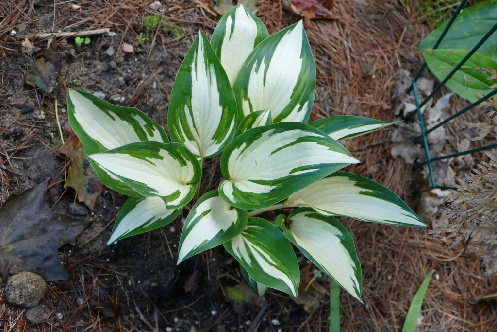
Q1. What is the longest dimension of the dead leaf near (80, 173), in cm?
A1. roughly 9.0 centimeters

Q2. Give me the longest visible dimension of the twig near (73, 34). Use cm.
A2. roughly 9.6 centimeters

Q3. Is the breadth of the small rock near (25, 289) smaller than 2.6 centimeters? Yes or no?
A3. no

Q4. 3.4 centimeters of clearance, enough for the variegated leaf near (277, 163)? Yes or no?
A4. no

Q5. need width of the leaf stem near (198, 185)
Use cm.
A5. roughly 0.5 centimeters

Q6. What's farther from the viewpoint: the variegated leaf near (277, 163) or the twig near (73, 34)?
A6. the twig

